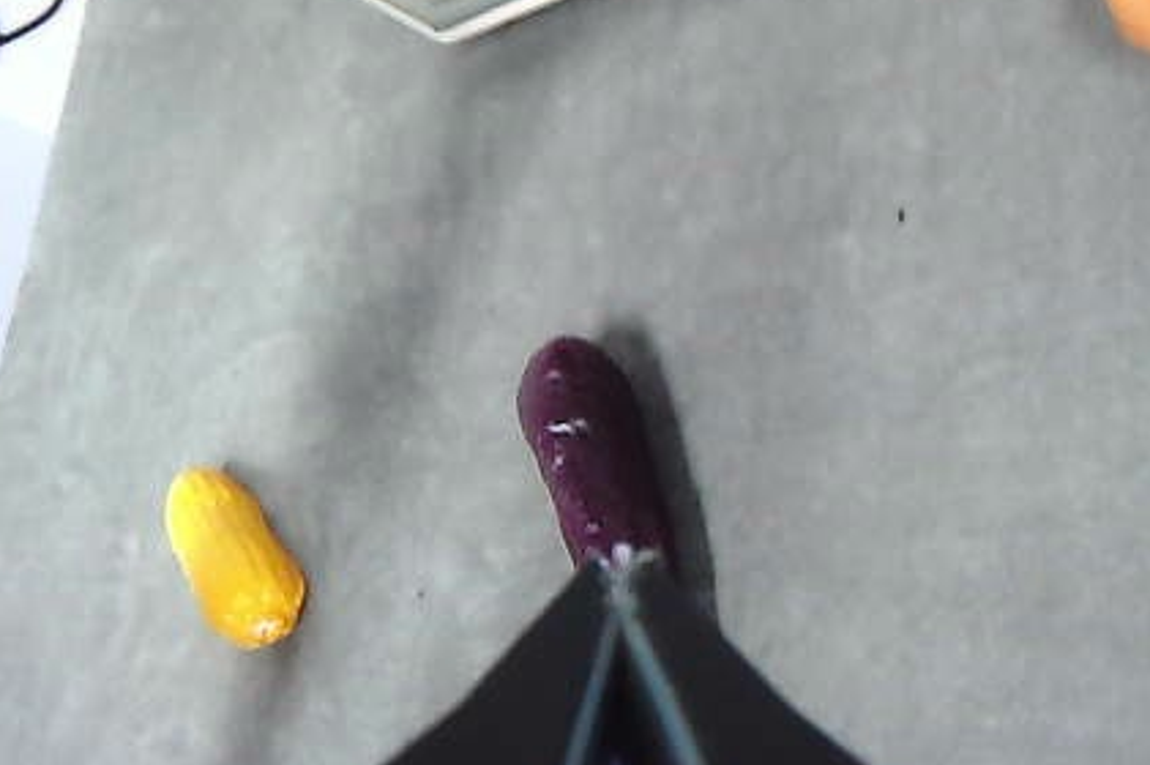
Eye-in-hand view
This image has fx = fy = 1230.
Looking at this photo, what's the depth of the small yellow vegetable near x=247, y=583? 59.6cm
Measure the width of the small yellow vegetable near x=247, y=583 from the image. 4.7cm
